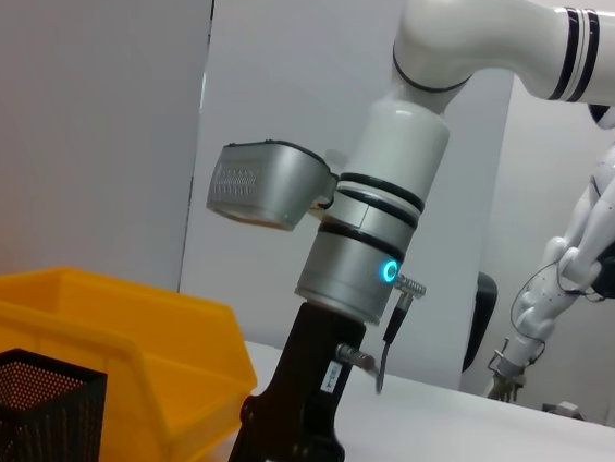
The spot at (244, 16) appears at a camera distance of eighty-eight centimetres.
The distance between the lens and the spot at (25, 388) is forty-one centimetres.
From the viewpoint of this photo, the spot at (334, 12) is eighty-five centimetres away.
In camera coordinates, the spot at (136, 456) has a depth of forty-five centimetres.
